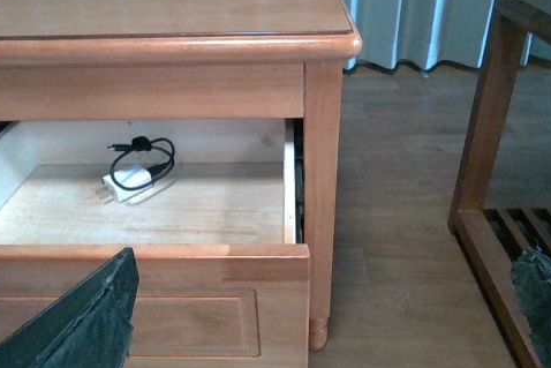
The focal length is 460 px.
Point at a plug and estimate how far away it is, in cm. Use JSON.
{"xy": [133, 177], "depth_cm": 56.0}
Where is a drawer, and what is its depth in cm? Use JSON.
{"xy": [17, 226], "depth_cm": 50.5}
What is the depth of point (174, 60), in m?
0.437
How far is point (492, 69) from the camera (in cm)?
71.7
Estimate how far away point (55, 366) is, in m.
0.071
